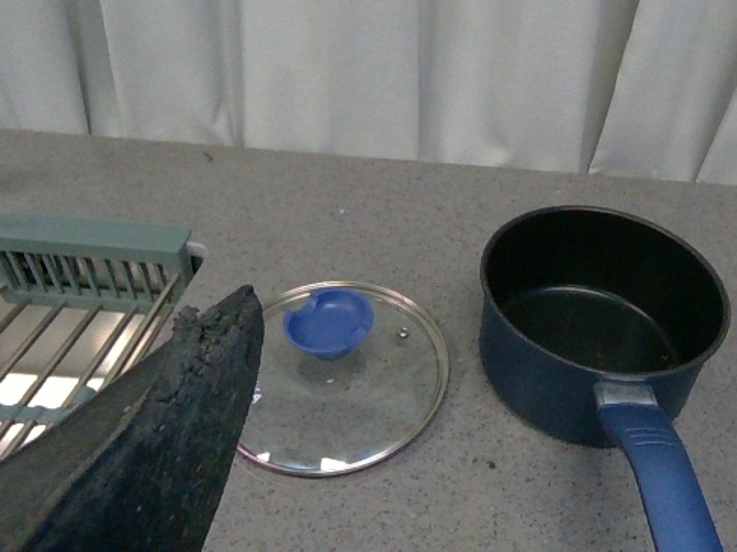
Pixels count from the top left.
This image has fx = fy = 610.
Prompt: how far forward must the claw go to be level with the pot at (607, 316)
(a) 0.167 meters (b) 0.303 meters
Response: b

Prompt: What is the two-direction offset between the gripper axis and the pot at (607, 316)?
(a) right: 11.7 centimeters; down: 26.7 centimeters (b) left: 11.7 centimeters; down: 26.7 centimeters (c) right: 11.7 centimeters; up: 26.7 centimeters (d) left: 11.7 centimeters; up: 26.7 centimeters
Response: a

